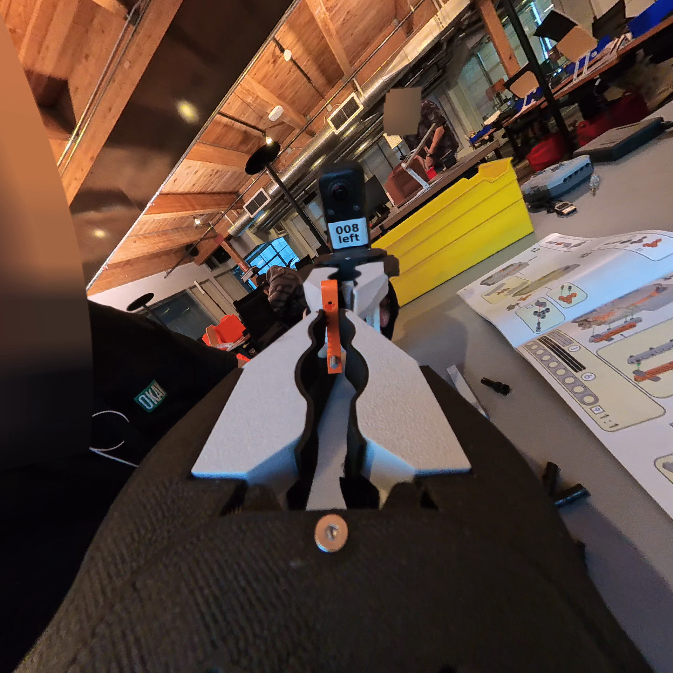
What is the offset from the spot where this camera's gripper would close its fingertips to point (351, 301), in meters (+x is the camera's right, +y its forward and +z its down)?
(0.011, 0.031, -0.009)

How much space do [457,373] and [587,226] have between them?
0.24 m

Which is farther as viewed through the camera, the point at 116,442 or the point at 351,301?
the point at 116,442

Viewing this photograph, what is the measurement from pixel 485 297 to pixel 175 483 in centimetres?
34.0

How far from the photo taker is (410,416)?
7.7cm

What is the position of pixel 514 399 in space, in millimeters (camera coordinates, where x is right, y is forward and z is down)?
(119, 188, 42)

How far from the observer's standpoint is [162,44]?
241.2 cm

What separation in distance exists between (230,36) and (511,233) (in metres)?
3.64

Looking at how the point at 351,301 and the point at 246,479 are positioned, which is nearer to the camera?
the point at 246,479

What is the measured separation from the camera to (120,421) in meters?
0.30

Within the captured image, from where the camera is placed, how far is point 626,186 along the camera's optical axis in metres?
0.33

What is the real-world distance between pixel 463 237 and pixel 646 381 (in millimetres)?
318

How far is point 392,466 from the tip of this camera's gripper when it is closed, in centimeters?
9.8

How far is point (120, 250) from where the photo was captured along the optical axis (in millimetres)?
4908

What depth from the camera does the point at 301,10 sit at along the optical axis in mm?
3449

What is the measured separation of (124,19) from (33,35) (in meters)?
0.65

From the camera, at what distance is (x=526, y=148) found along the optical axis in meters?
4.34

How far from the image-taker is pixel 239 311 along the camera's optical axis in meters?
2.40

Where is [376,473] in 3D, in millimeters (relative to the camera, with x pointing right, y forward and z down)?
(10, 70, 34)

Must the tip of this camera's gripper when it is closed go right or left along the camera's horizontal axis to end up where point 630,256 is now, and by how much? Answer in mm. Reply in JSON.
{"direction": "right", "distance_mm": 214}

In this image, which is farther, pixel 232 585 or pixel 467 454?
pixel 467 454

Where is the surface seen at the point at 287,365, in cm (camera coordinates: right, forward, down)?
(-1.7, 9.6, 1.0)

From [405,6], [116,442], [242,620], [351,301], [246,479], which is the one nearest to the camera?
[242,620]

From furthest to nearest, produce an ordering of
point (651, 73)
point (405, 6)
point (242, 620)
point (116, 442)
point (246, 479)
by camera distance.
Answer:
point (405, 6), point (651, 73), point (116, 442), point (246, 479), point (242, 620)

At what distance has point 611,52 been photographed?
2.43 m

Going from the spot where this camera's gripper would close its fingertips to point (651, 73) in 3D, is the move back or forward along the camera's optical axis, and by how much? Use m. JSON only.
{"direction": "forward", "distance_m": 2.461}

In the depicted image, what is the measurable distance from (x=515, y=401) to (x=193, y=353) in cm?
39.8
